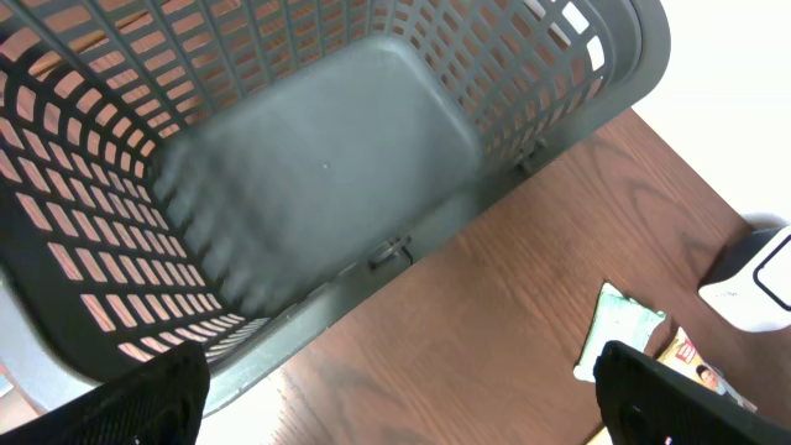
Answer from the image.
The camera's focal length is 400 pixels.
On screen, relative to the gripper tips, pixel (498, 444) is lower.
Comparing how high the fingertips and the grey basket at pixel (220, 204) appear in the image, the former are lower.
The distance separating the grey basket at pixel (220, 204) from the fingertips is 43 cm.
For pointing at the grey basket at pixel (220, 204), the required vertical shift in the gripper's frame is down.
